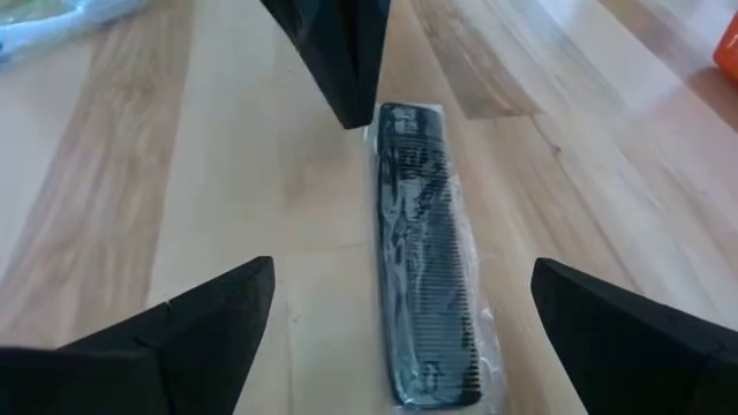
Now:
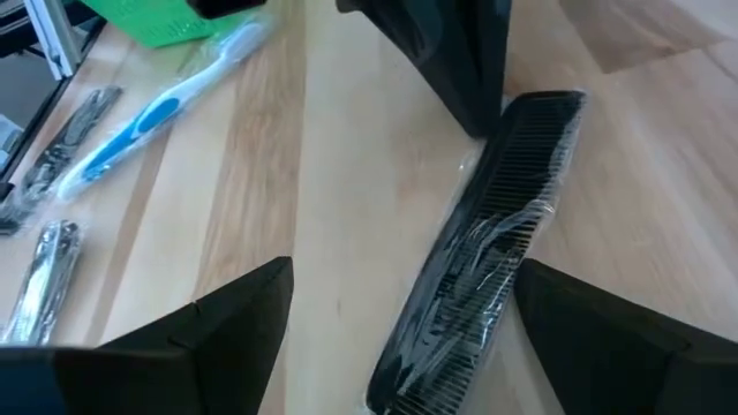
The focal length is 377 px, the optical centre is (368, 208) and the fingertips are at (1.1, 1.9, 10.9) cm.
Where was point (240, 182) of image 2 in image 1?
[91, 158]
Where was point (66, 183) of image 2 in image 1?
out of view
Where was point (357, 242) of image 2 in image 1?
[237, 235]
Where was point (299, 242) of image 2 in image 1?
[166, 231]
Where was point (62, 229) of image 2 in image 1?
out of view
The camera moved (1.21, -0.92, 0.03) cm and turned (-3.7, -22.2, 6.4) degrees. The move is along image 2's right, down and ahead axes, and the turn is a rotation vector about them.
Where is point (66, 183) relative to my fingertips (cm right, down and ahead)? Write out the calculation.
Match in image 1: out of view, so can't triangulate
Depth: about 21.6 cm
Right of the camera: about -17.6 cm
Down from the camera: about -1.4 cm
From the fingertips = (right, down, depth) - fingertips = (-17.6, -1.4, 21.6) - (1.1, 1.9, 10.9) = (-18.7, -3.3, 10.7) cm
If I closed now, would that point be between the fingertips? no
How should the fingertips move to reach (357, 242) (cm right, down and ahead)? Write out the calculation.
Match in image 1: (237, 235)
Lens distortion: small
Without the rotation = (237, 235) rotated by (3.7, 22.2, -6.4) degrees = (390, 215)
Parallax in x = 390 - 357 = 33 px
Pixels from centre = 390 - 368 = 22 px
Depth = (focal length * move right - pixels from centre * move ahead) / parallax = (377 * 1.21 - 22 * 0.03) / 33 = (456.17 - 0.66) / 33 = 455.51 / 33 = 13.8 cm
Right of the camera = (x - centre x) * depth / focal length = (357 - 368) * 13.8 / 377 = -0.4 cm
Down from the camera = (y - centre y) * depth / focal length = (242 - 208) * 13.8 / 377 = 1.2 cm
From the fingertips = (right, down, depth) - fingertips = (-0.4, 1.2, 13.8) - (1.1, 1.9, 10.9) = (-1.5, -0.7, 2.9) cm
If I closed now, would that point be between the fingertips? no
